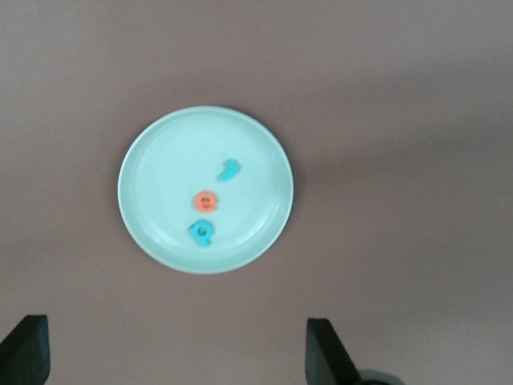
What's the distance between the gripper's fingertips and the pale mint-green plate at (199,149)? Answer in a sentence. The distance from the fingertips to the pale mint-green plate at (199,149) is 0.352 m.
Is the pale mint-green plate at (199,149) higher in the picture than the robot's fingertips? Yes.
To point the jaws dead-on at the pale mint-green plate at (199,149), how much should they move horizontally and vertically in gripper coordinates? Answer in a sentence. Aligning the claw with the pale mint-green plate at (199,149) in the tool frame takes 0.001 m right and 0.041 m up.
